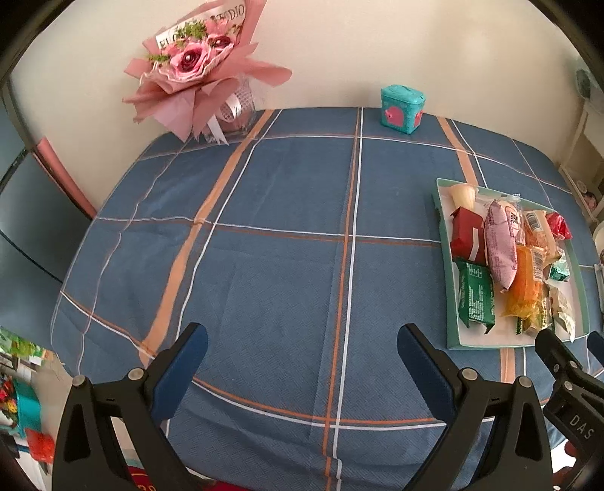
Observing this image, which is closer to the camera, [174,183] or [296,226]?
[296,226]

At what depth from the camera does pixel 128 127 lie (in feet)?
1.842

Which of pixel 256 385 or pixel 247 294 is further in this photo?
pixel 247 294

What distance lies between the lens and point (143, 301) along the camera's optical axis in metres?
0.280

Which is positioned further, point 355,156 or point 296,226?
point 355,156

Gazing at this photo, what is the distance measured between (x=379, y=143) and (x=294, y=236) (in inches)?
9.87

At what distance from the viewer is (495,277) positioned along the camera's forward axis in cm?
18.5

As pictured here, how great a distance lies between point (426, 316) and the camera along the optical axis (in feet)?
0.722

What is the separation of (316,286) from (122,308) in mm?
299

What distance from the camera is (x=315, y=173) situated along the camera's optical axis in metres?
0.351

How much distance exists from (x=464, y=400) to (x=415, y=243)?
0.801 feet

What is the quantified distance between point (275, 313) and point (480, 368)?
0.796 feet

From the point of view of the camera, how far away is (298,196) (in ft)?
1.083

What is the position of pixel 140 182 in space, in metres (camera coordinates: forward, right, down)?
(0.450, -0.394, -0.189)

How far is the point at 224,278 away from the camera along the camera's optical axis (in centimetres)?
28.0

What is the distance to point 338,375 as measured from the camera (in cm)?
20.5

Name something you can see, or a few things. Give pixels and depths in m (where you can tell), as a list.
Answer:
- pink paper bouquet (196, 68)
- green packet (475, 298): 0.190 m
- teal box (402, 109): 0.346 m
- orange packet (524, 291)
- pink packet (500, 241): 0.180 m

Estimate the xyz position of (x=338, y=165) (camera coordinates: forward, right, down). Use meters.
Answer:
(0.353, 0.061, -0.152)
